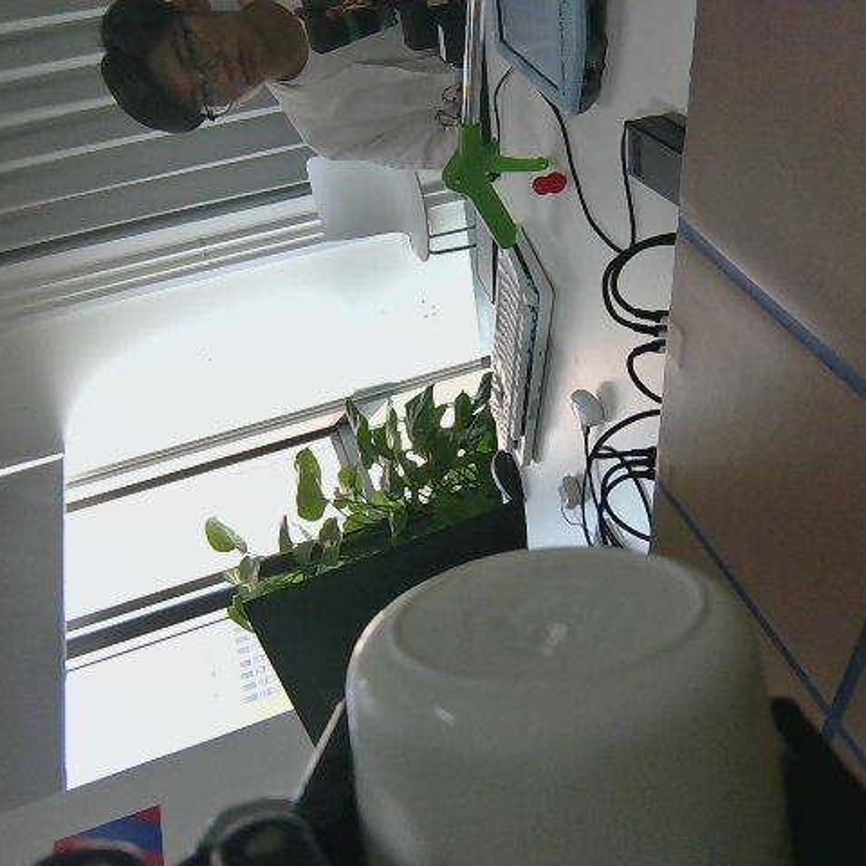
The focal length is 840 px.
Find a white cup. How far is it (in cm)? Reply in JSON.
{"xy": [558, 708], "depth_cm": 9.7}
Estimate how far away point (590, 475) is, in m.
1.102
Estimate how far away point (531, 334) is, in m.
1.095
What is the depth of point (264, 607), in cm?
85.4
